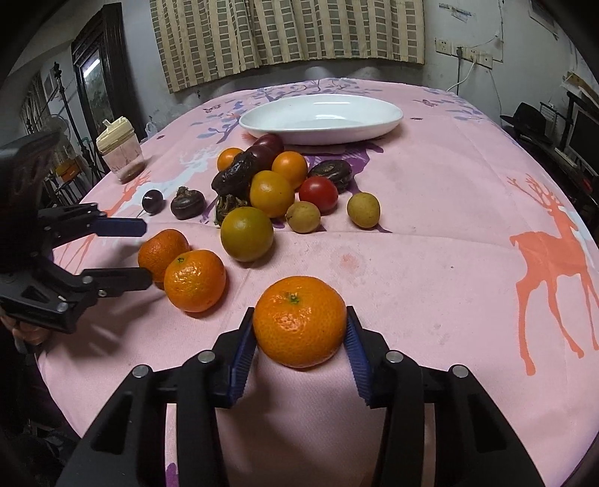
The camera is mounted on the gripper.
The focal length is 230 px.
the white dish near (322,118) distance from lens: 0.347 m
the surface at (205,173) depth from viewpoint: 0.274 m
line length the surface at (151,245) to the white dish near (322,118): 0.340 m
the pink tabletop near (431,225) camera distance: 0.162 m
